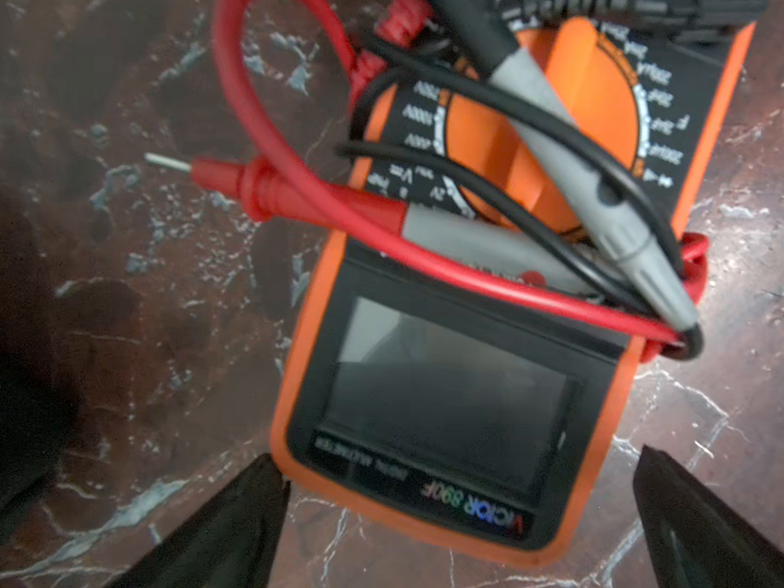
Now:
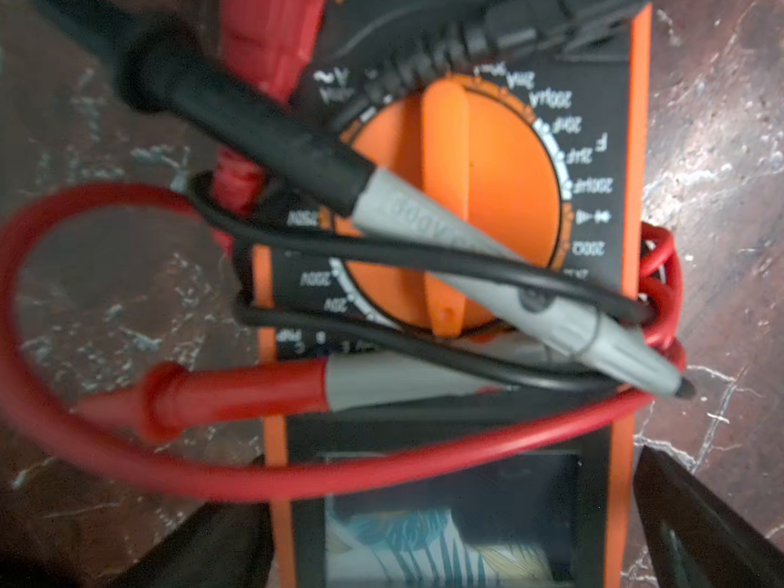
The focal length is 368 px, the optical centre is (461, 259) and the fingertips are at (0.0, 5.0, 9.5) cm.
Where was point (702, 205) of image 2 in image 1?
[734, 239]
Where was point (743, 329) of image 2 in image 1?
[746, 368]
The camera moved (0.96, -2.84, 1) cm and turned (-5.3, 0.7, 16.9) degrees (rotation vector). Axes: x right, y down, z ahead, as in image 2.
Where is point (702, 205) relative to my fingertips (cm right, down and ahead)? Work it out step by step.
Match in image 1: (734, 239)
Lens distortion: small
Without the rotation = (734, 239) rotated by (5.3, -0.7, -16.9) degrees = (710, 126)
Disparity in y = 126 - 205 = -79 px
Pixels from centre = 126 - 259 = -133 px
Depth = (focal length * move down - pixels from centre * move ahead) / disparity = (368 * (-2.84) - (-133) * 1) / (-79) = (-1045.12 - (-133)) / (-79) = -912.12 / (-79) = 11.5 cm
Right of the camera = (x - centre x) * depth / focal length = (702 - 461) * 11.5 / 368 = 7.5 cm
Down from the camera = (y - centre y) * depth / focal length = (205 - 259) * 11.5 / 368 = -1.7 cm
From the fingertips = (right, down, depth) - fingertips = (7.5, -1.7, 11.5) - (0.0, 5.0, 9.5) = (7.5, -6.7, 2.0) cm
If I closed now, would that point be between the fingertips? no
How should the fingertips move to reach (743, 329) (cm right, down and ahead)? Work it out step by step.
Match in image 1: (746, 368)
Lens distortion: small
Without the rotation = (746, 368) rotated by (5.3, -0.7, -16.9) degrees = (750, 247)
Disparity in y = 247 - 329 = -82 px
Pixels from centre = 247 - 259 = -12 px
Depth = (focal length * move down - pixels from centre * move ahead) / disparity = (368 * (-2.84) - (-12) * 1) / (-82) = (-1045.12 - (-12)) / (-82) = -1033.12 / (-82) = 12.6 cm
Right of the camera = (x - centre x) * depth / focal length = (743 - 461) * 12.6 / 368 = 9.7 cm
Down from the camera = (y - centre y) * depth / focal length = (329 - 259) * 12.6 / 368 = 2.4 cm
From the fingertips = (right, down, depth) - fingertips = (9.7, 2.4, 12.6) - (0.0, 5.0, 9.5) = (9.7, -2.6, 3.1) cm
If I closed now, would that point be between the fingertips? no
